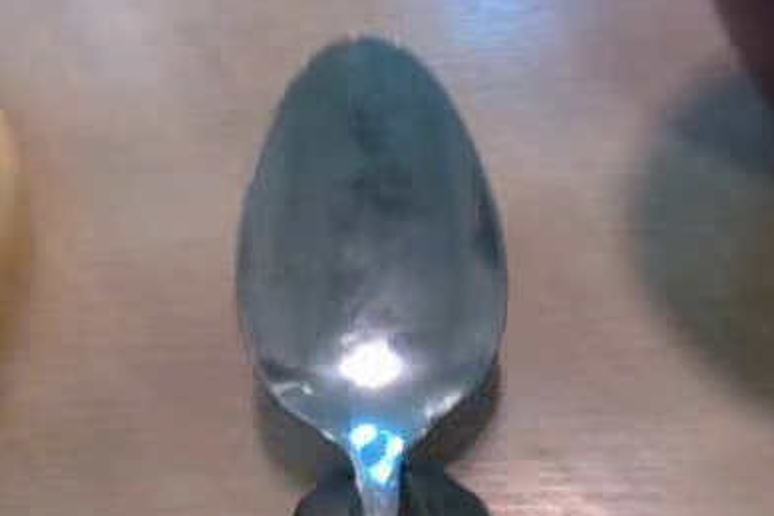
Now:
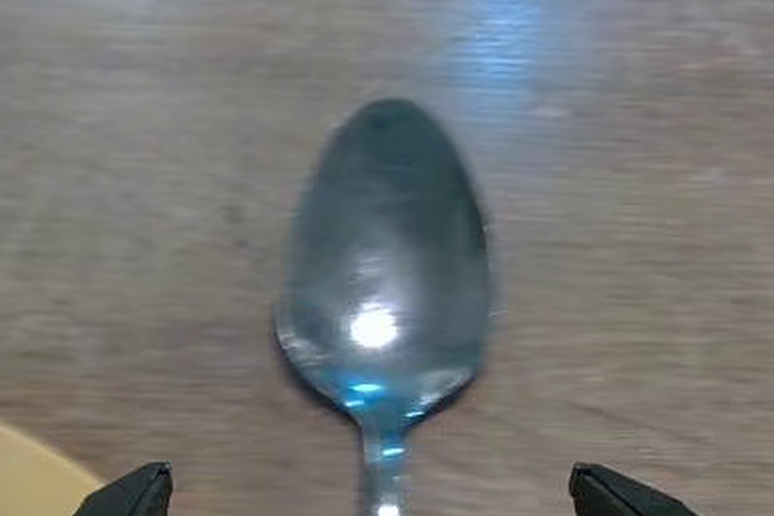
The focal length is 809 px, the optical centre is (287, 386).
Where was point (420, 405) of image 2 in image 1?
moved
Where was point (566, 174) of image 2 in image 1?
out of view
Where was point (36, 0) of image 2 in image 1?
out of view
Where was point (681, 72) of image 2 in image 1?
out of view
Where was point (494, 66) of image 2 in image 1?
out of view
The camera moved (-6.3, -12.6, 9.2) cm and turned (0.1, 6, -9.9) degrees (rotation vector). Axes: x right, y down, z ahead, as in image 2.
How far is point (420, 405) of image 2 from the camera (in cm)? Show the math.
In image 1: it moved, so can't triangulate
Depth by eye ≈ 12.3 cm
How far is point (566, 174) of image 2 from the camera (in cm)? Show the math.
In image 1: out of view, so can't triangulate
Depth by eye ≈ 15.0 cm
